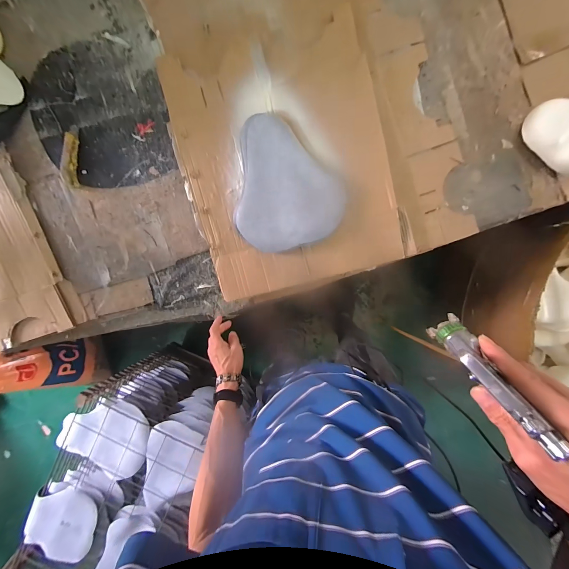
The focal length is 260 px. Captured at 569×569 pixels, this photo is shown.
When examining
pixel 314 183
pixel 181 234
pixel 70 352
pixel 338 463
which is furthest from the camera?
pixel 70 352

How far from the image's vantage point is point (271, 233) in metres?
0.62

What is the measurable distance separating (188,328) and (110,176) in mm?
1045

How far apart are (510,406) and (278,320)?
122.2cm

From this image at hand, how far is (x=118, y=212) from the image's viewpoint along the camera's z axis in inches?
26.80

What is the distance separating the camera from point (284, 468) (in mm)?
324

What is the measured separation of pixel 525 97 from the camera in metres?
0.65

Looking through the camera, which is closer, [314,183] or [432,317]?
[314,183]

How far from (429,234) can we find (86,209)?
0.88m

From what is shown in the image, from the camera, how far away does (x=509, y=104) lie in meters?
0.65

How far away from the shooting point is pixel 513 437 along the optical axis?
0.756ft

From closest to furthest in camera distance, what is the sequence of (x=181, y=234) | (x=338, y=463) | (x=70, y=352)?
(x=338, y=463) → (x=181, y=234) → (x=70, y=352)

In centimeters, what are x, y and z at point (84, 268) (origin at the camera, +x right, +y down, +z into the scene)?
(-53.7, -4.3, 70.9)

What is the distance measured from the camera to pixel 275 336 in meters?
1.40

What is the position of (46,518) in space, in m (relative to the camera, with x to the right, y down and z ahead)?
(-0.791, 0.777, 0.891)

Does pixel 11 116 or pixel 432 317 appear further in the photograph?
pixel 432 317

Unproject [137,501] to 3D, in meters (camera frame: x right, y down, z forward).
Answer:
(-0.506, 0.750, 0.922)

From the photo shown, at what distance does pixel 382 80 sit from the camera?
0.61 meters

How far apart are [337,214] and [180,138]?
43.8 cm

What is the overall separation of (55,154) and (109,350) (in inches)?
45.87

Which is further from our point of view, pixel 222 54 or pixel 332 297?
pixel 332 297

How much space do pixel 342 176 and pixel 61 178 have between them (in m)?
0.70

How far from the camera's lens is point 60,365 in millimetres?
1230
